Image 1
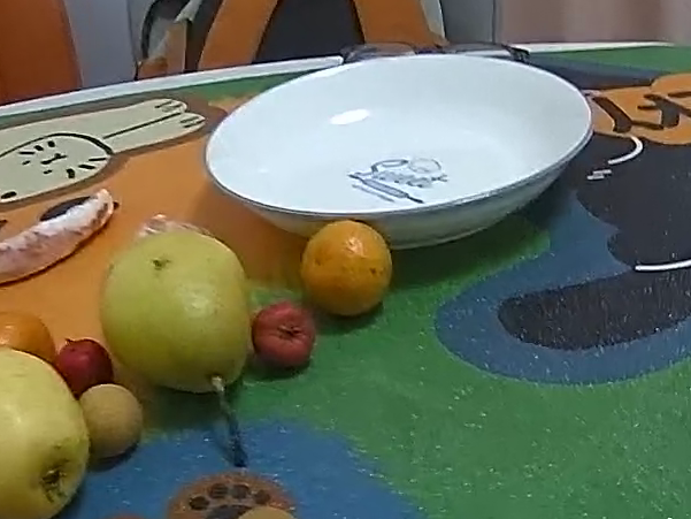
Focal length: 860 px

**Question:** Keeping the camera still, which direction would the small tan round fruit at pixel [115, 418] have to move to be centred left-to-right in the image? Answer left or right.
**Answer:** right

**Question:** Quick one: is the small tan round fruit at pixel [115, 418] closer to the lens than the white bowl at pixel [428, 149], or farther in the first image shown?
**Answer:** closer

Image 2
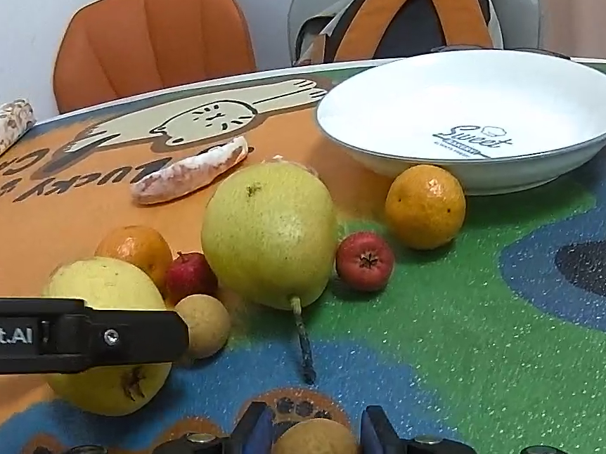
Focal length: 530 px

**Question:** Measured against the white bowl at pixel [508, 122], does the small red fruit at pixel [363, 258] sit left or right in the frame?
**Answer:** left

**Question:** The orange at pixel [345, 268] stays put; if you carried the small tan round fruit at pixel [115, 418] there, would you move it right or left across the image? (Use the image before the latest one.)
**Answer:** right

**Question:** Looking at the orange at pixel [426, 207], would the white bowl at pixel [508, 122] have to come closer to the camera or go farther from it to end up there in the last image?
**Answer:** closer

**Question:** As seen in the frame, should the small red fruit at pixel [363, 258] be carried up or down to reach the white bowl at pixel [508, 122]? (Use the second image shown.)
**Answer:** up

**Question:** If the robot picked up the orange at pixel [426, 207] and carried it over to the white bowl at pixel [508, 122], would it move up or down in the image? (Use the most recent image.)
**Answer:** up

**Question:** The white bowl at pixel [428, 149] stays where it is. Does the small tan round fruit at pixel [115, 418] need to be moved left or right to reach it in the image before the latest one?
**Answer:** right

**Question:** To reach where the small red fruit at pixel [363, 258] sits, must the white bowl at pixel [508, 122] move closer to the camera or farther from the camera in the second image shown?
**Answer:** closer

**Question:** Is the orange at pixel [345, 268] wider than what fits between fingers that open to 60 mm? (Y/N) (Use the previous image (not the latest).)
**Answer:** N

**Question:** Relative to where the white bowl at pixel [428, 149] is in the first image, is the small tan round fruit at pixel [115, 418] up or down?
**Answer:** down

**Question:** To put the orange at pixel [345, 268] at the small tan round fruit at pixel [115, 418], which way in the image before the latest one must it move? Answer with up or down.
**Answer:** down

